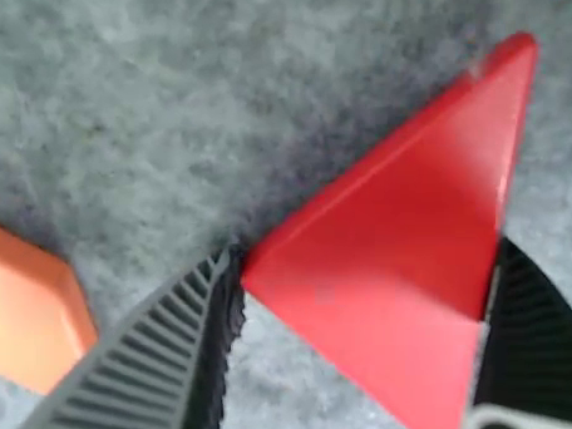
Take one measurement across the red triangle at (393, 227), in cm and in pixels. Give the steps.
Real size ≈ 3.8 cm
Endpoints: (303, 209), (495, 248)
Apparent size = √((495 − 303)² + (248 − 209)²) = 196 px
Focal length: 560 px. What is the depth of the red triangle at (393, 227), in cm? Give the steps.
Depth = focal length × real size / apparent size = 560 × 3.8 / 196 = 10.9 cm
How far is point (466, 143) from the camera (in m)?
0.10
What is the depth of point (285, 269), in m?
0.12
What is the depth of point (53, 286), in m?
0.12
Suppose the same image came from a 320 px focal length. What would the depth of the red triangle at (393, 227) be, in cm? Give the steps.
Depth = focal length × real size / apparent size = 320 × 3.8 / 196 = 6.2 cm
